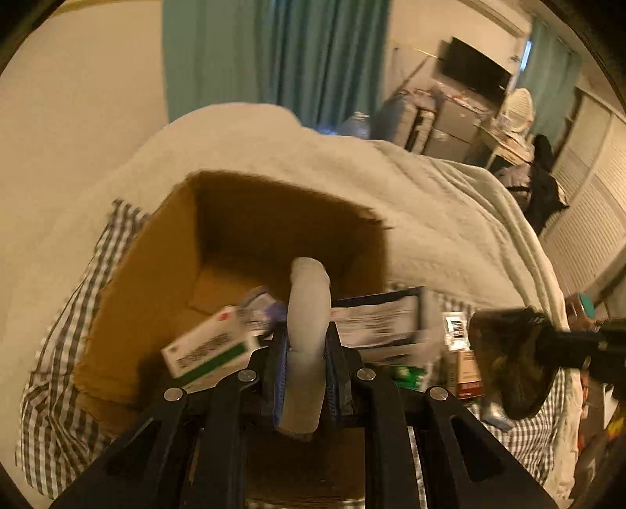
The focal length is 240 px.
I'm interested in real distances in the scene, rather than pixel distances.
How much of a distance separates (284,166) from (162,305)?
371 mm

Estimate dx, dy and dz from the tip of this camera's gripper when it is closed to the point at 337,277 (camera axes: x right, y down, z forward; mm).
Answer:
(42, -21, 185)

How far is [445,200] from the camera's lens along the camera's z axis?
0.53 m

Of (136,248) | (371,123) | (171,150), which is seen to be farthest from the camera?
(371,123)

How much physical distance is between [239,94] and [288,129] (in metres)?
0.88

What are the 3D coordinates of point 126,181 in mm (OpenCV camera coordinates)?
(-321, -152, 323)

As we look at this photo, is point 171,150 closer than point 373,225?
No

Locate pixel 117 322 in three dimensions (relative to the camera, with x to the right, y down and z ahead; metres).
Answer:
(-0.149, 0.045, 0.143)

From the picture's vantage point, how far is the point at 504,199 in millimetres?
508

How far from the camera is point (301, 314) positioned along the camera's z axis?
11.2 centimetres

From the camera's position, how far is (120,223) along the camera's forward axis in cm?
26.2

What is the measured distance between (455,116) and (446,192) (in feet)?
4.90

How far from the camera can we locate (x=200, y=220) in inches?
10.47

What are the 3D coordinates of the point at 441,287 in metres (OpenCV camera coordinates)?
(0.227, 0.036, 0.355)

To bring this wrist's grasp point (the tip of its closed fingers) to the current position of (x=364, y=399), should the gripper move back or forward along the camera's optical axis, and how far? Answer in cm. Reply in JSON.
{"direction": "back", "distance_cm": 6.4}

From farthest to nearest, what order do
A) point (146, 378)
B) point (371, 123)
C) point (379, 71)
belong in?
1. point (371, 123)
2. point (379, 71)
3. point (146, 378)

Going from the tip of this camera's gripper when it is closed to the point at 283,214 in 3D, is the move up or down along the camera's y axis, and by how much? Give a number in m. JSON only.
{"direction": "up", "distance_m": 0.091}

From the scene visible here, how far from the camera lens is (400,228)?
1.398 feet

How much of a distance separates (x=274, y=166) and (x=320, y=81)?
1794mm

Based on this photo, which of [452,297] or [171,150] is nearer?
[452,297]

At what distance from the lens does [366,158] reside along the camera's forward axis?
559mm

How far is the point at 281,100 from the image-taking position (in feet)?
5.84

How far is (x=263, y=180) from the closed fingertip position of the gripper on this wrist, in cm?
16.4

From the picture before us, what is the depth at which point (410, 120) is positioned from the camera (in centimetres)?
144.5

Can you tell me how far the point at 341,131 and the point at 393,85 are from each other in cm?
70.5

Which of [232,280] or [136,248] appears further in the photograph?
[232,280]

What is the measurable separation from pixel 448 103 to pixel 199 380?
2.10m
